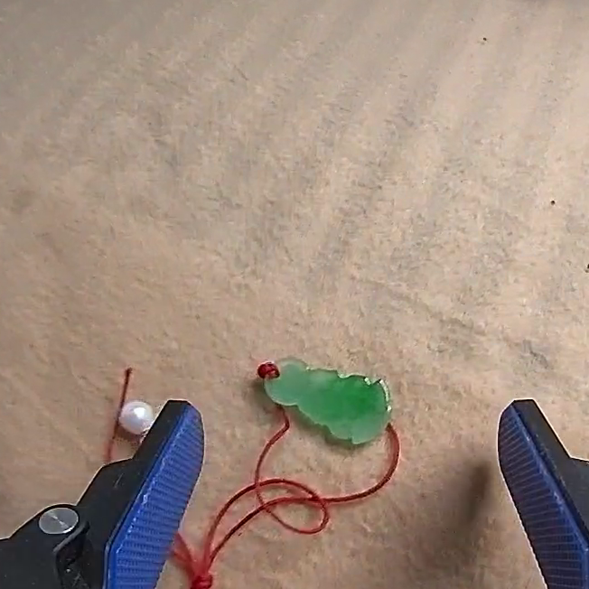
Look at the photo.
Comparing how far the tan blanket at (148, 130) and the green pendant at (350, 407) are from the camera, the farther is the tan blanket.
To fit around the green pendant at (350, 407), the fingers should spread 1.4 centimeters.
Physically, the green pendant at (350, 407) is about 3.1 centimeters in length.
